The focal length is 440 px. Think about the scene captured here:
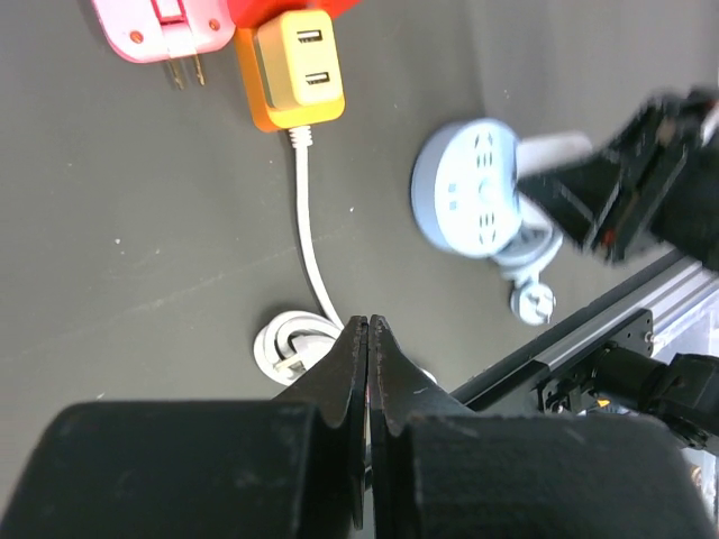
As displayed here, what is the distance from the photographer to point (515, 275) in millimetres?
399

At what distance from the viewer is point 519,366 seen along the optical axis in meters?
0.460

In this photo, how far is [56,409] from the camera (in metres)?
0.247

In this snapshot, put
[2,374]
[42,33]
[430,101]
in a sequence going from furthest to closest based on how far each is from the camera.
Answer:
[430,101], [2,374], [42,33]

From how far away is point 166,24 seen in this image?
0.223m

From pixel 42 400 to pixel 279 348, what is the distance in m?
0.135

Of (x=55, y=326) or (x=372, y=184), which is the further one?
(x=372, y=184)

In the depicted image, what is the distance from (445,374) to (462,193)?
167 millimetres

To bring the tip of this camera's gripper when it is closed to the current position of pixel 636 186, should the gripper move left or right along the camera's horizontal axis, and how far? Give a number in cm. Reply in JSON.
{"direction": "right", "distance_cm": 15.3}

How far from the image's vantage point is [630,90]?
0.440 metres

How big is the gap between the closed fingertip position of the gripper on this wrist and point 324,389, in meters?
0.065

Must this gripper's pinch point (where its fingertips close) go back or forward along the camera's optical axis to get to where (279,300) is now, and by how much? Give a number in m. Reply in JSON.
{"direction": "forward", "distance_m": 0.151}

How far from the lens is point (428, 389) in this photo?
3.35 inches

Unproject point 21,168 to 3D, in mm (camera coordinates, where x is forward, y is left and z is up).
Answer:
(218, 172, 51)

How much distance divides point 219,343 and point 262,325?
3.0cm

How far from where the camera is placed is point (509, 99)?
14.32 inches

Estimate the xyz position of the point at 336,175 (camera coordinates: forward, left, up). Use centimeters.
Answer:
(30.3, 2.0, 6.5)

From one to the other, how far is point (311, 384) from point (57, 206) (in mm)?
213

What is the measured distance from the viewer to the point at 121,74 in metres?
0.230

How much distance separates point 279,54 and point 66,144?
0.399ft

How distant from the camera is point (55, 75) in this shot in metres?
0.216

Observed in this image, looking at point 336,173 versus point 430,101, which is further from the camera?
point 430,101

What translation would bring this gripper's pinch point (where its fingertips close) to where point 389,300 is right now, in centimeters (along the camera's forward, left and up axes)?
(19.8, -1.8, -0.5)

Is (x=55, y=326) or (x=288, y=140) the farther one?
(x=288, y=140)

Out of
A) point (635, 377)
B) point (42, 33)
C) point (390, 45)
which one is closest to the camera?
point (42, 33)

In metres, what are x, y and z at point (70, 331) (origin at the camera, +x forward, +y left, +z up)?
(0.243, 0.165, -0.034)
